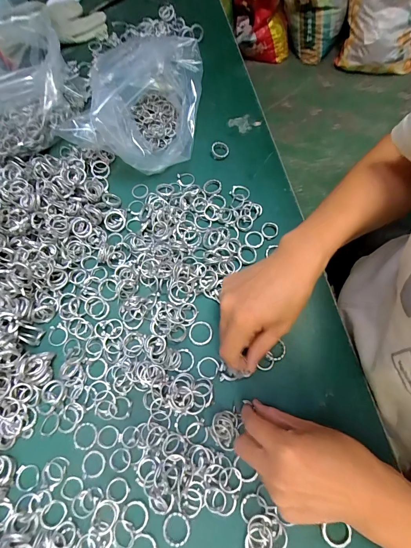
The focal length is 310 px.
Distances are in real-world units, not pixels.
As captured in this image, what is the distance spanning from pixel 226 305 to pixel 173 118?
0.298 m

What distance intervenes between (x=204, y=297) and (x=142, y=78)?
0.885 ft

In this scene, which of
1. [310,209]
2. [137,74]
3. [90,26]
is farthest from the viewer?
[310,209]

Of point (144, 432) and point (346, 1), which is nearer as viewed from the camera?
point (144, 432)

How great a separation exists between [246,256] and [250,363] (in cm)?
12.6

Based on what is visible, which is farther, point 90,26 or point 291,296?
point 90,26

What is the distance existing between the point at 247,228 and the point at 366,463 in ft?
0.828

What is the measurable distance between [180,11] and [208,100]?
18.2 centimetres

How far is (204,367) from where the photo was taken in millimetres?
320

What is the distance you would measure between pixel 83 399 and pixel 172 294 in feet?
0.449

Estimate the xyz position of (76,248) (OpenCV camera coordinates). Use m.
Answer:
(-0.154, -0.031, 0.371)

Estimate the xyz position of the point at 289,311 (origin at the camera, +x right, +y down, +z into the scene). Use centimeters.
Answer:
(7.2, 3.2, 26.6)

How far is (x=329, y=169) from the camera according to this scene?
133.1cm

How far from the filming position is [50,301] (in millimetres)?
352

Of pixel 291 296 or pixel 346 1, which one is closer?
pixel 291 296

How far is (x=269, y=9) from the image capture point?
4.581 feet

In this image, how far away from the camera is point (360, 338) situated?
0.319m

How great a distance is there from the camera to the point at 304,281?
269 mm

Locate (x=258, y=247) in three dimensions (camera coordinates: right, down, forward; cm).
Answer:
(6.2, -3.1, 36.5)

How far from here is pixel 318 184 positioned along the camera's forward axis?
1296 mm

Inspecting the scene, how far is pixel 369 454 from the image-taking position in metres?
0.235

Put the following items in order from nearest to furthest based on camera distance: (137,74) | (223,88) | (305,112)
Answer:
1. (137,74)
2. (223,88)
3. (305,112)

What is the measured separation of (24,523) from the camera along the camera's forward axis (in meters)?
0.275
